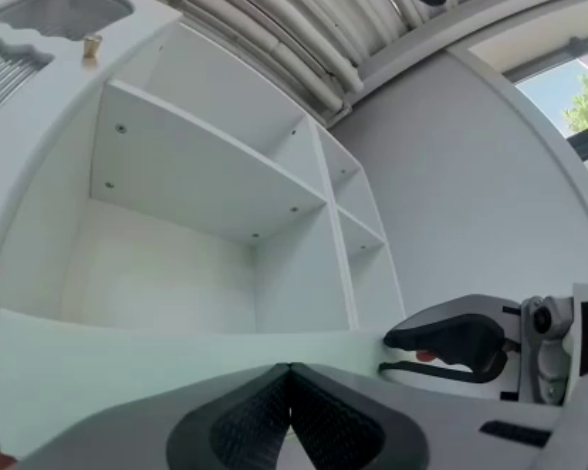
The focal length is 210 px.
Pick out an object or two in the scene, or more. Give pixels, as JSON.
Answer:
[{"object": "board", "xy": [120, 355]}]

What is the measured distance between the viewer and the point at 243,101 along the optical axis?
0.523m

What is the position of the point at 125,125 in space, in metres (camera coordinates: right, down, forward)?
(-0.214, -0.148, 0.223)

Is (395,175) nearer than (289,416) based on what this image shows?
No

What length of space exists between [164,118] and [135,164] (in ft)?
0.324

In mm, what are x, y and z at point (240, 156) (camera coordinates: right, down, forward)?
(-78, -116, 307)

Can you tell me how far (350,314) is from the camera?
321mm

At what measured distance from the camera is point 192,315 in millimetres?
379

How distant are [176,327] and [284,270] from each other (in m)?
0.246

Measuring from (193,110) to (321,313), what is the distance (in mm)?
592

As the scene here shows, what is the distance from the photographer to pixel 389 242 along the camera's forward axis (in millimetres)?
964

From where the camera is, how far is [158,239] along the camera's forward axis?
0.390 metres

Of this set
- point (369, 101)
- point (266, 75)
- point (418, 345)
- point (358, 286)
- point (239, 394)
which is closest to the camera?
point (239, 394)

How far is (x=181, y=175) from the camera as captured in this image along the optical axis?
31.8cm

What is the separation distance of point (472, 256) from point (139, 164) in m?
1.031

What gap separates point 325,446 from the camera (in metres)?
0.064

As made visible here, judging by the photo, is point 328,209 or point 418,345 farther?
point 328,209

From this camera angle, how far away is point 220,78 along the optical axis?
0.460m
